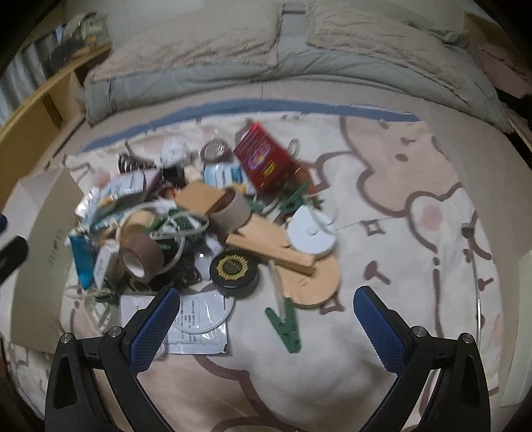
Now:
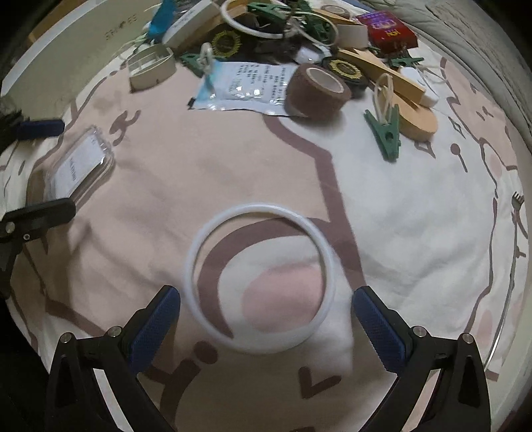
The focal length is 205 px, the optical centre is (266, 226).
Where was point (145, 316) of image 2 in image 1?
on the gripper
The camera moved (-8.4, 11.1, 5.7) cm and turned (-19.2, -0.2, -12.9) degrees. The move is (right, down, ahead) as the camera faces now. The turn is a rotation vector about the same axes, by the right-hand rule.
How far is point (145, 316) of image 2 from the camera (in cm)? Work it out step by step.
Match in image 1: it moves with the camera, so can't triangulate
Depth ≈ 7.2 cm
